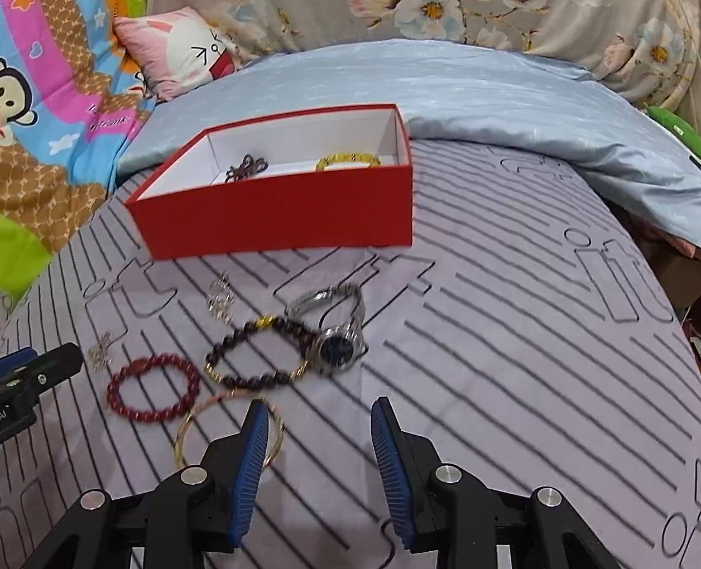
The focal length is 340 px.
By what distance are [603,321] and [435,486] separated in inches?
7.63

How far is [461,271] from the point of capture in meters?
0.23

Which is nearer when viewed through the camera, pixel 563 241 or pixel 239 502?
pixel 239 502

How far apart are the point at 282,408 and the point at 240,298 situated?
0.306ft

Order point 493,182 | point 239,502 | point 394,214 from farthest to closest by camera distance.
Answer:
1. point 493,182
2. point 394,214
3. point 239,502

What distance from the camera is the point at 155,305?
239 mm

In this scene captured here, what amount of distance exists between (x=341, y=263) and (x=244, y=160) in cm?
22.2

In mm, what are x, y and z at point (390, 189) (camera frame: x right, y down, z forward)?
(27, -63, 225)

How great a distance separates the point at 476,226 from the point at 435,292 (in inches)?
3.40

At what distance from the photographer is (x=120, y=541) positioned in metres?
0.05

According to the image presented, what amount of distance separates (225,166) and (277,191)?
21.9cm

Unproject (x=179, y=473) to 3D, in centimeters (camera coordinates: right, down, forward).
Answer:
(-4.1, 4.6, 6.8)

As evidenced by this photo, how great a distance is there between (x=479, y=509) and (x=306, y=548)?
0.326 feet

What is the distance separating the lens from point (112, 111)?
56.8cm

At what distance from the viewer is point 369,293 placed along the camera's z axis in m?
0.23

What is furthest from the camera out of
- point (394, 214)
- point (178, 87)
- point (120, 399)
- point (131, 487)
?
point (178, 87)

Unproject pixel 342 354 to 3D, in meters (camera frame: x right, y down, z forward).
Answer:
(-0.004, 0.038, 0.185)

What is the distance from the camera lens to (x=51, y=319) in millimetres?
241

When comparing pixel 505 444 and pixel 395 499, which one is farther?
pixel 505 444

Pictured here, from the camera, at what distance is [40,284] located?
0.29 meters

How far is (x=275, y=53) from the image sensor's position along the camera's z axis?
1.00 meters

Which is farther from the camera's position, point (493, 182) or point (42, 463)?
point (493, 182)

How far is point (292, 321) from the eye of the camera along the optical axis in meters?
0.21
